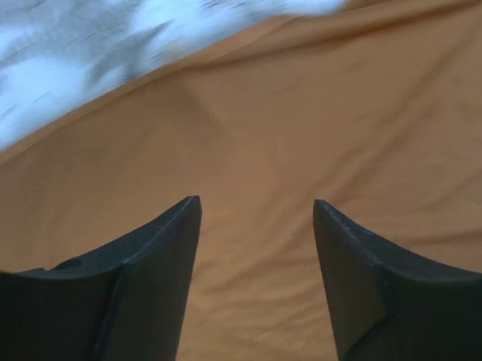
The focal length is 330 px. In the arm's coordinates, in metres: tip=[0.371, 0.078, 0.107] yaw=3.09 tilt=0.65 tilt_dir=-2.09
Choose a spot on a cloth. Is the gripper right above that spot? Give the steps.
Cloth: pixel (378, 108)
Where the gripper would land: (216, 156)
Gap right in the picture: about 0.131 m
Gap up in the picture: about 0.029 m
Picture right, in the arm's axes = (cos(yaw), sin(yaw)) = (cos(3.09), sin(3.09)) = (-0.999, 0.052)
Picture up, in the arm's axes = (-sin(yaw), cos(yaw)) = (-0.052, -0.999)
Move = gap right * picture right + gap up * picture up = 0.131 * (-0.999, 0.052) + 0.029 * (-0.052, -0.999) = (-0.132, -0.022) m
Target = tip + move = (0.371, 0.078) + (-0.132, -0.022) = (0.239, 0.056) m
Distance to move = sqrt((-0.132)^2 + (-0.022)^2) = 0.134 m
Lined up (within 0.02 m)? 0.134 >= 0.02, so no
